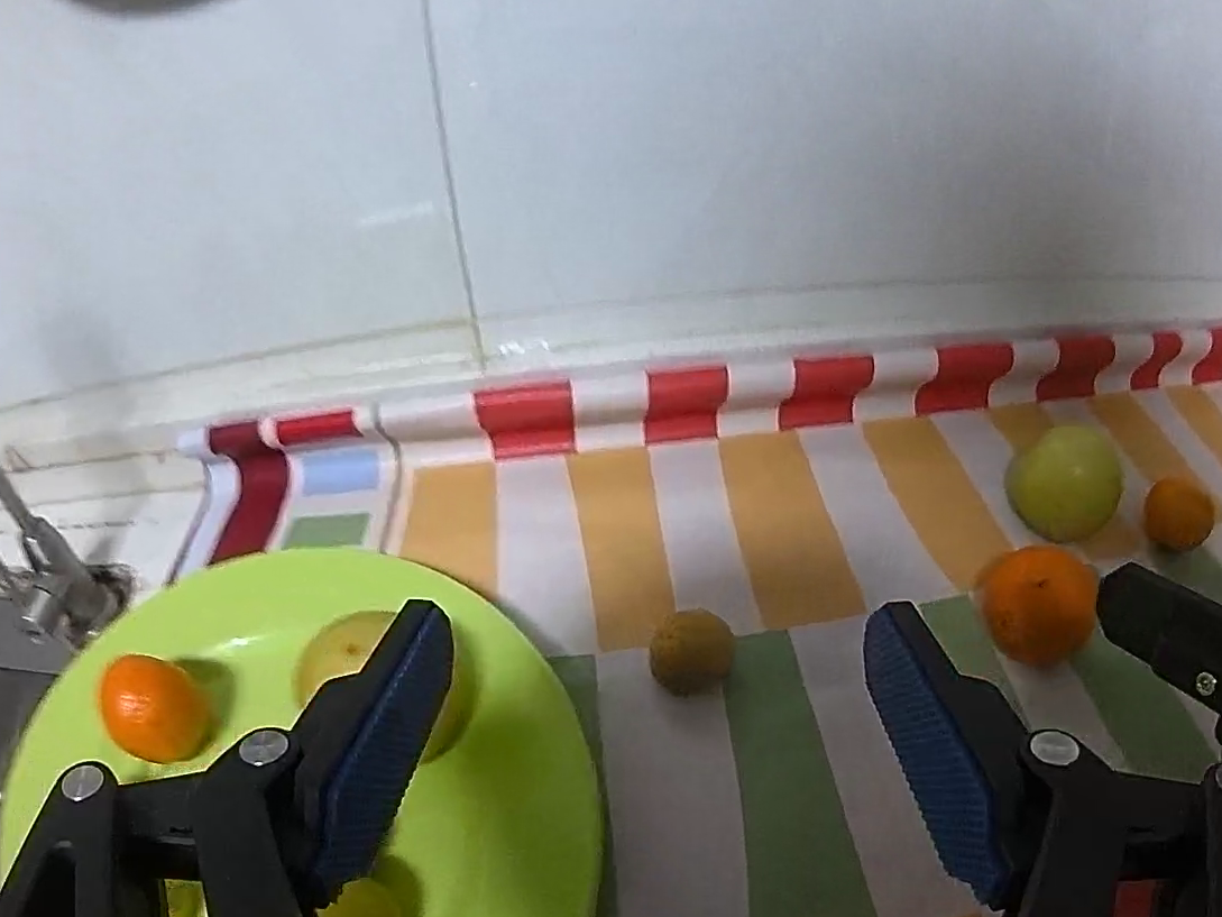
- Which would survive longer if the image were gradually cropped from the left: the small orange seen at (152, 705) or the brown fruit seen at (689, 651)?
- The brown fruit
- For a viewer looking at a mirror reflection of this photo, which item sits on the left-hand side, the brown fruit seen at (689, 651) or the small orange seen at (152, 705)?
- The brown fruit
